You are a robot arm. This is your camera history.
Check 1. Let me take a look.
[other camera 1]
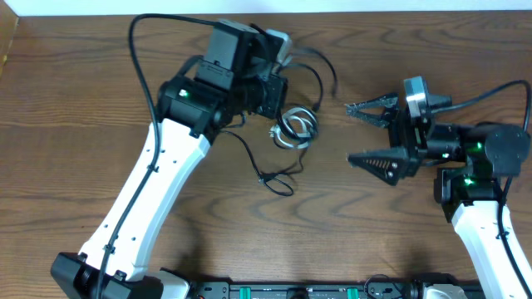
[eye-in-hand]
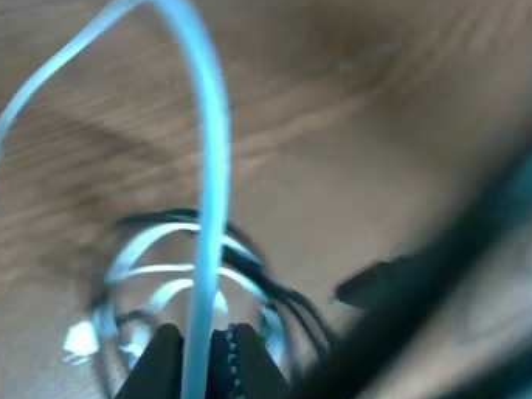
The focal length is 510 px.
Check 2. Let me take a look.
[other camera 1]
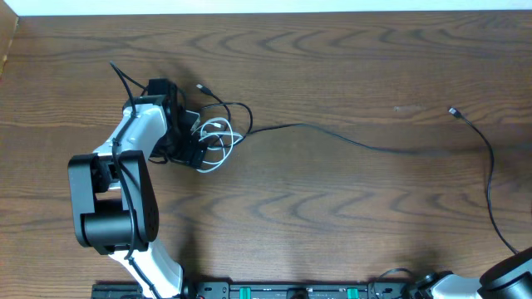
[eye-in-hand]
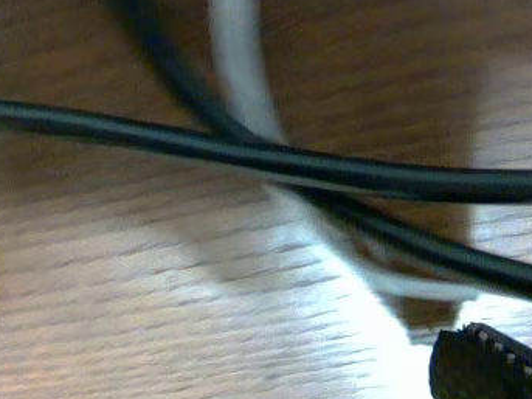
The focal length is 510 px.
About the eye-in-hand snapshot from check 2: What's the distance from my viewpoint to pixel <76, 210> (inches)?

3.4

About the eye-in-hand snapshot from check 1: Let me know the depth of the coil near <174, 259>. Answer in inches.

15.0

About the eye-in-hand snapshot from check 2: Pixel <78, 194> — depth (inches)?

3.4

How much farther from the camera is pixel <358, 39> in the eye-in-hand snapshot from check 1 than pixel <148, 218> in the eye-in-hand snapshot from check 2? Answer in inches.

15.8

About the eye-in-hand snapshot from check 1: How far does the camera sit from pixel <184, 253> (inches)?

15.2

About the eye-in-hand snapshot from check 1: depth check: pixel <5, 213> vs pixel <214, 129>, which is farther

pixel <214, 129>

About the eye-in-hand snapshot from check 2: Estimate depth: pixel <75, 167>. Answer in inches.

3.3

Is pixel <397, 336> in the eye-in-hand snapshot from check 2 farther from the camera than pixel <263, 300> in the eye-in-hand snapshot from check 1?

no

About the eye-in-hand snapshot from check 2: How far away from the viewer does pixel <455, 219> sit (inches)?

3.7

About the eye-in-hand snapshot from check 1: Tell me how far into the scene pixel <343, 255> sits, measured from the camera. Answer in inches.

17.1

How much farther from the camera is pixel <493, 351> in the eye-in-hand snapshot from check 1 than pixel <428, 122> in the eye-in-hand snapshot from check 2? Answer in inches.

15.3

